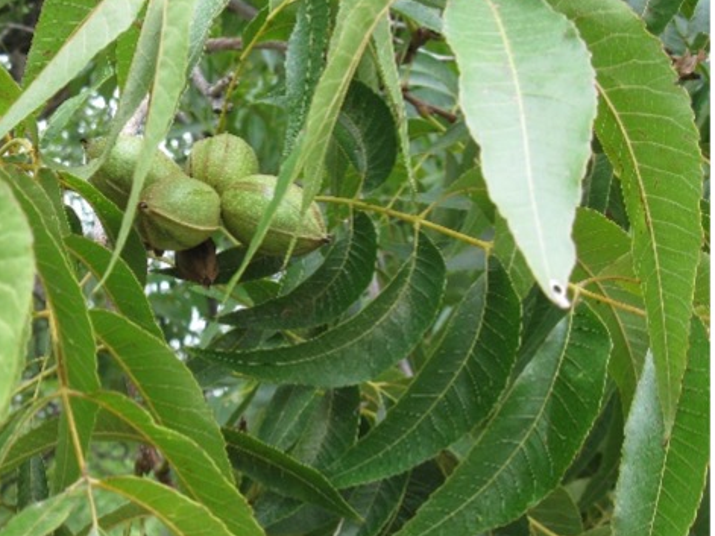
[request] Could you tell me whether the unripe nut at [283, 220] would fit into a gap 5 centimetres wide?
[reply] yep
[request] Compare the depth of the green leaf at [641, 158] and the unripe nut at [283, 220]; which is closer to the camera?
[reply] the green leaf
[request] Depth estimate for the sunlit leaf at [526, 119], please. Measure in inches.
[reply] 21.4 inches
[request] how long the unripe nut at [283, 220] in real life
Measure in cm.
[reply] 4.3 centimetres
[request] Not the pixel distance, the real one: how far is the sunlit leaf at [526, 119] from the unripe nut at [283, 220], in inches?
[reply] 8.0 inches
